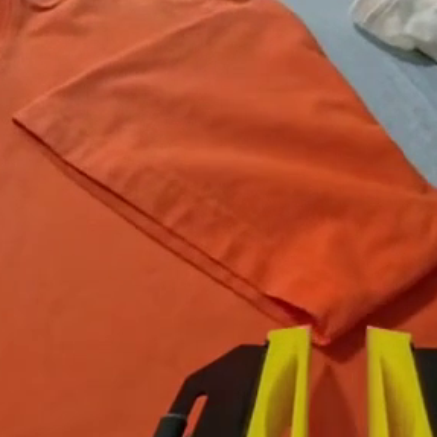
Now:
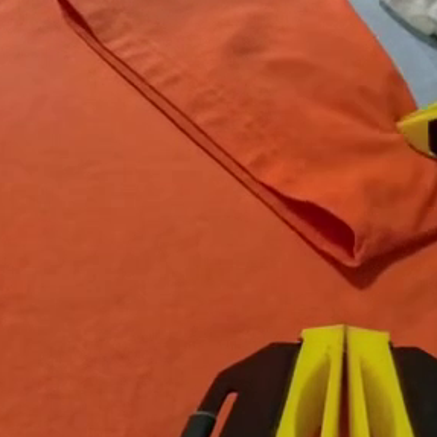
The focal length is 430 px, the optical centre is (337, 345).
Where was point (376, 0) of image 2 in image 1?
[350, 24]
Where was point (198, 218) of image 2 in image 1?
[178, 327]
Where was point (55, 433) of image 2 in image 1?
out of view
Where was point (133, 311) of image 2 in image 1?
[129, 428]
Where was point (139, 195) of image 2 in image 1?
[121, 313]
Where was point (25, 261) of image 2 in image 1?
[31, 393]
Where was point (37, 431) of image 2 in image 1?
out of view
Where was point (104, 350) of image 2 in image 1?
out of view
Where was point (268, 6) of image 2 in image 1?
[229, 70]
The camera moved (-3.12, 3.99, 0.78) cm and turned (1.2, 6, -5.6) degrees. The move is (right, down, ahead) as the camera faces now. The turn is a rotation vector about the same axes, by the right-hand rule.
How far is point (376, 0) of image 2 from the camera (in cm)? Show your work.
Match in image 1: (350, 24)
Lens distortion: too large to triangulate
Depth by eye ≈ 33.5 cm
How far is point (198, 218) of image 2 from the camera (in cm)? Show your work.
Match in image 1: (178, 327)
Lens distortion: too large to triangulate
Depth by eye ≈ 16.7 cm
